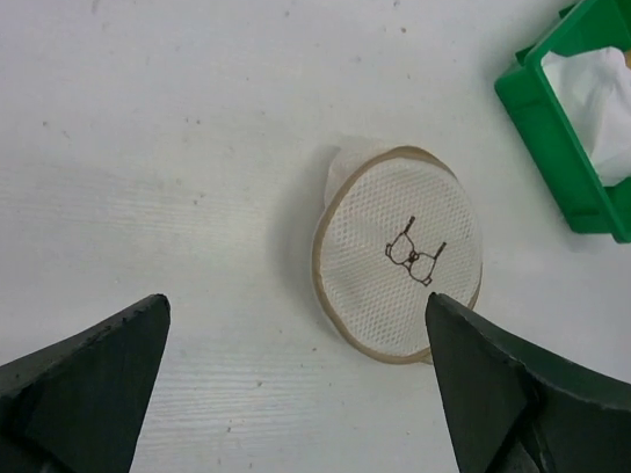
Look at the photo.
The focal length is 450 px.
At which pixel can you see the laundry bag, and how far away, in cm? It may not be in the frame, in which case answer can't see it. Answer: (x=400, y=254), 34.5cm
Locate the green tray with one point. It may not be in the frame, in which case answer can't see it. Answer: (x=563, y=131)
Tell me the distance from the viewpoint to the spot at pixel (x=474, y=42). Measure in cm. Answer: 48.6
